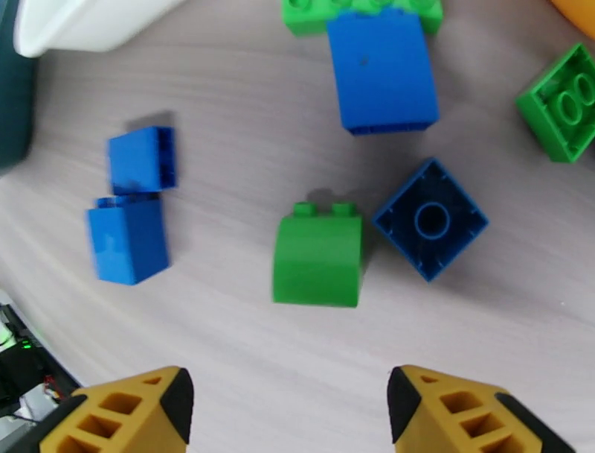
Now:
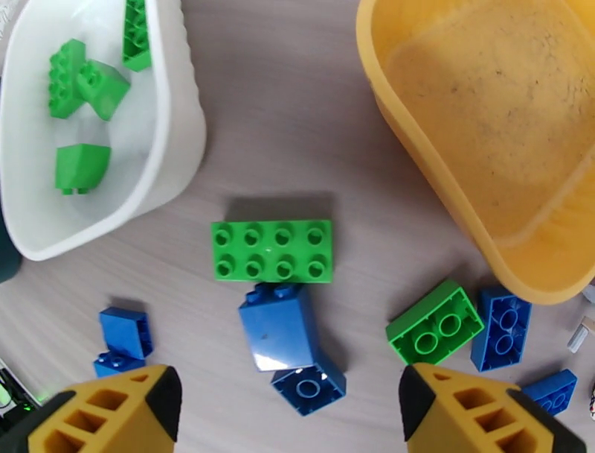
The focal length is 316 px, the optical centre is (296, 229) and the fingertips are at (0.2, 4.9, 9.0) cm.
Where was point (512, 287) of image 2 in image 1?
out of view
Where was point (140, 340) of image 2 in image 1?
[159, 163]
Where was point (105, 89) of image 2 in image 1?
out of view
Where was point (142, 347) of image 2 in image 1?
[160, 175]
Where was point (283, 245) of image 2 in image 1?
out of view
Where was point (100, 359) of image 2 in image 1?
[99, 202]
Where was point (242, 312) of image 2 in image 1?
[332, 29]
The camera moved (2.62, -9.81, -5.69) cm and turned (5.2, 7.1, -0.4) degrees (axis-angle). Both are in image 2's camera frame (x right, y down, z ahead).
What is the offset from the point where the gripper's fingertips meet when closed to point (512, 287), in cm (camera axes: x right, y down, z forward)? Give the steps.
Same point in image 1: out of view, so can't triangulate
Depth ≈ 9.6 cm
Right of the camera ≈ 8.2 cm
Down from the camera ≈ 2.2 cm
Offset = (right, down, depth) − fingertips = (8.2, 2.2, 9.6) − (0.2, 4.9, 9.0) = (8.0, -2.7, 0.6) cm
Would closing now pinch that exact spot? no
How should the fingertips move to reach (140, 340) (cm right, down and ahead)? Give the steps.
Same point in image 1: (159, 163)
Lens distortion: too large to triangulate
Depth ≈ 18.8 cm
Right of the camera ≈ -10.8 cm
Down from the camera ≈ 7.7 cm
Offset = (right, down, depth) − fingertips = (-10.8, 7.7, 18.8) − (0.2, 4.9, 9.0) = (-11.0, 2.8, 9.8) cm
Would closing now pinch that exact spot? no
